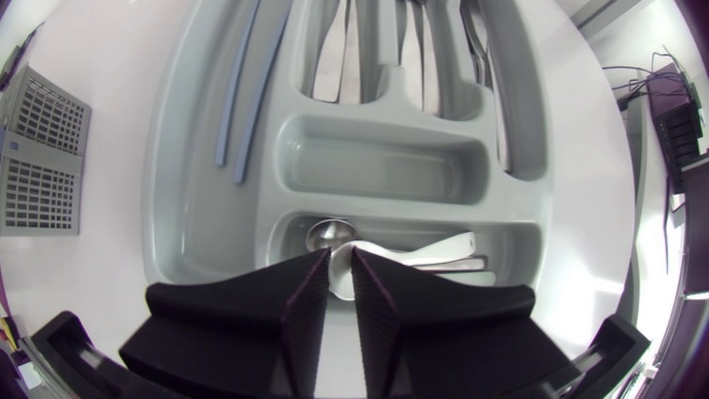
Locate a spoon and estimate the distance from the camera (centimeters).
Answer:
(332,236), 14.2 centimeters

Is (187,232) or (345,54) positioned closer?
(187,232)

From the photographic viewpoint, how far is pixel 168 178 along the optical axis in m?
0.136

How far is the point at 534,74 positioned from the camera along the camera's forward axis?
0.484 ft

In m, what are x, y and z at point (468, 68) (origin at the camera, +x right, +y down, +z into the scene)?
(0.098, -0.094, 0.167)

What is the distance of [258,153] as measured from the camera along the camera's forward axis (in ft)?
0.554

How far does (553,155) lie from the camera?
14.2 cm

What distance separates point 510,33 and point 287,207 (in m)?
0.243

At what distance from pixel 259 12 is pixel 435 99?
178mm

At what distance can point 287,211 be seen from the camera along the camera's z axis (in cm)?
12.8

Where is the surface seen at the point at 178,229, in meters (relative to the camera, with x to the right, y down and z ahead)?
(-0.117, 0.031, 0.149)

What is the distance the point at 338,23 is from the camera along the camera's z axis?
181 mm

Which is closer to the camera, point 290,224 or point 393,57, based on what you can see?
point 290,224

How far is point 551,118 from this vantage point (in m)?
0.143

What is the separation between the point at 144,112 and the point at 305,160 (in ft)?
0.534

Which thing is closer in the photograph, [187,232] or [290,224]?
[290,224]

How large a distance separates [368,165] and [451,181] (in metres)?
0.059

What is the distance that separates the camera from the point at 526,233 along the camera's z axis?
0.496ft
